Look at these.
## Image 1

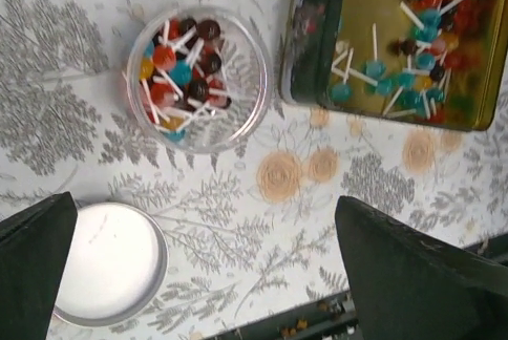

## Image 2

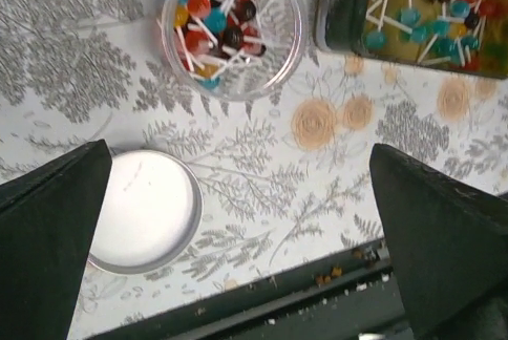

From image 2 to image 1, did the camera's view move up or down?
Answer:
Up.
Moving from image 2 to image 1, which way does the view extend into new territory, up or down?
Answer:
Up.
